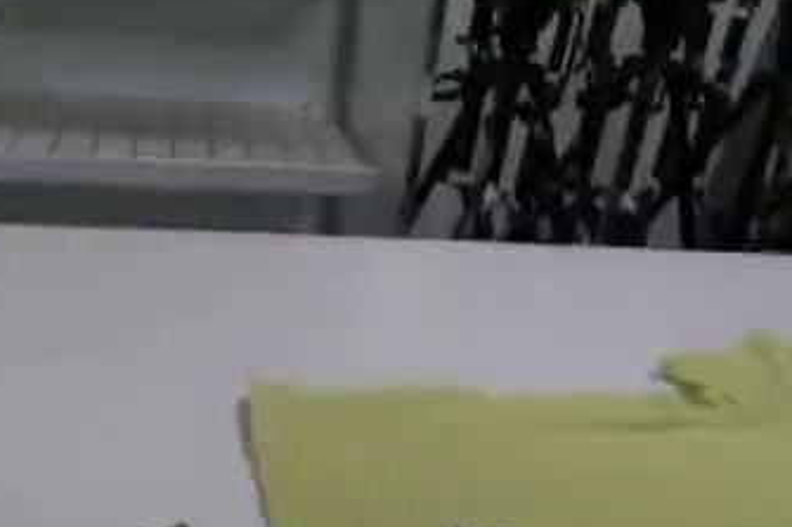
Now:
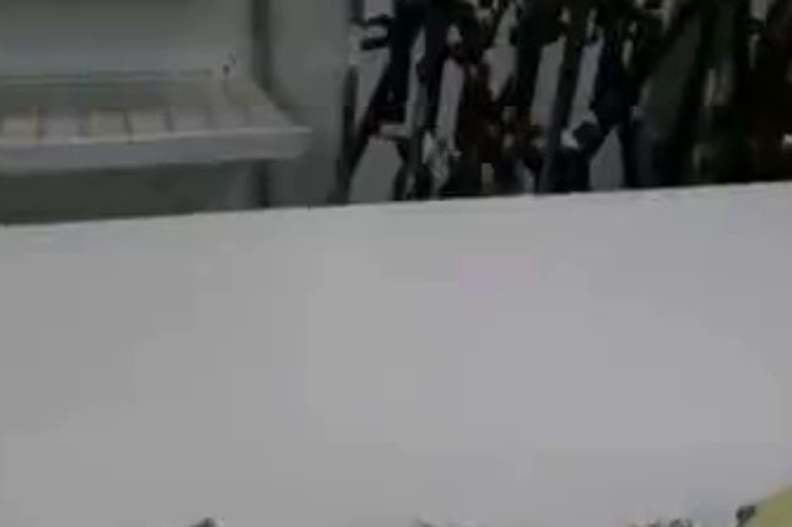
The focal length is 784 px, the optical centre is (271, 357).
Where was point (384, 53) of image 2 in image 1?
[456, 105]
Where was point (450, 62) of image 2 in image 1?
[517, 119]
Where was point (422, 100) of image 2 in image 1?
[487, 152]
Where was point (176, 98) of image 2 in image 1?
[257, 131]
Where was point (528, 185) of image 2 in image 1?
[585, 241]
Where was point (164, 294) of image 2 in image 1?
[232, 297]
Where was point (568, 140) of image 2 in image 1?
[627, 202]
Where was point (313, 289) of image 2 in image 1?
[361, 305]
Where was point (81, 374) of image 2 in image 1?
[158, 352]
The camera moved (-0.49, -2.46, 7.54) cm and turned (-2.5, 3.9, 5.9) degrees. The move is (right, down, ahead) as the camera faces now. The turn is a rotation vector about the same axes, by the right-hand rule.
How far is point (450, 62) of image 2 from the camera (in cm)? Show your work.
Match in image 1: (517, 119)
Lens distortion: small
Without the rotation = (517, 119) rotated by (2.5, -3.9, -5.9) degrees = (436, 64)
Shift in x = 436 - 450 = -14 px
Pixels from centre = 436 - 271 = 165 px
Depth = (focal length · move right - pixels from centre · move ahead) / shift = (784 · (-0.49) - 165 · 7.54) / (-14) = (-384.16 - 1244.1) / (-14) = -1628.26 / (-14) = 116.3 cm
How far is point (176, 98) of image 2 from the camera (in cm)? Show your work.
Match in image 1: (257, 131)
Lens distortion: small
Without the rotation = (257, 131) rotated by (2.5, -3.9, -5.9) degrees = (178, 98)
Shift in x = 178 - 176 = 2 px, too small to triangulate
Estimated depth ≈ 120.7 cm
